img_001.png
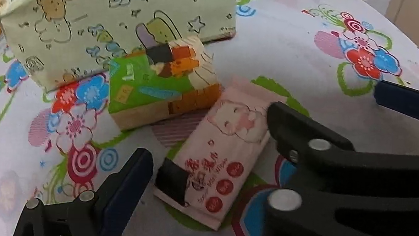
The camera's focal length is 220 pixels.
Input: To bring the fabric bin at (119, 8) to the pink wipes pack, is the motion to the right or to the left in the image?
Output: Right
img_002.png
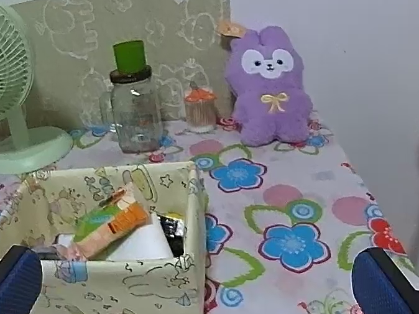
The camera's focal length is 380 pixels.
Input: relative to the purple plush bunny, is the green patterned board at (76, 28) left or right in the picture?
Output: Left
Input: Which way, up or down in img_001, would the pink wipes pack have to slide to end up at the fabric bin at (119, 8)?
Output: Up
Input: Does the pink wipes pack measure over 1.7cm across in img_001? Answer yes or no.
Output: Yes
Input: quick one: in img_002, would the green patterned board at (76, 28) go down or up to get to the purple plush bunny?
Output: Down
